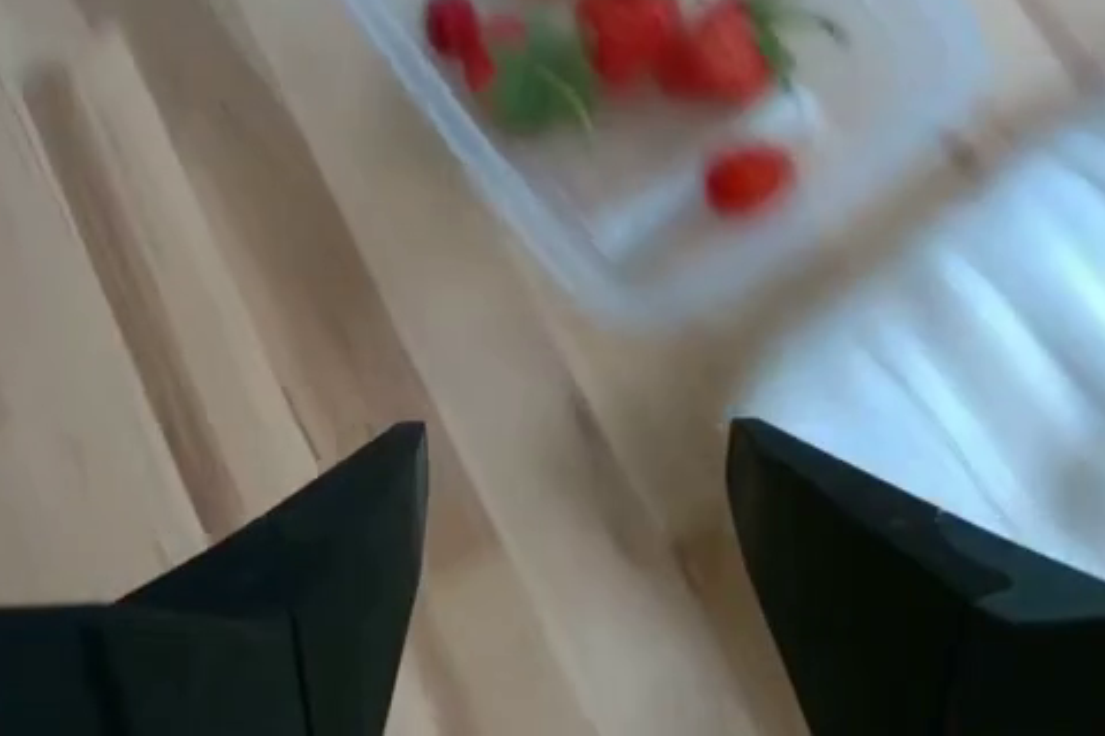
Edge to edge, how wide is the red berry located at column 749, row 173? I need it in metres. roughly 0.028 metres
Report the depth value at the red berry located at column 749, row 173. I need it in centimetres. roughly 23.1 centimetres
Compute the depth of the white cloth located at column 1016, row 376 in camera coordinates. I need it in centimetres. roughly 18.9 centimetres
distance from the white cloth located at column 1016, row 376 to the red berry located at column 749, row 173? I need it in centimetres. roughly 9.2 centimetres
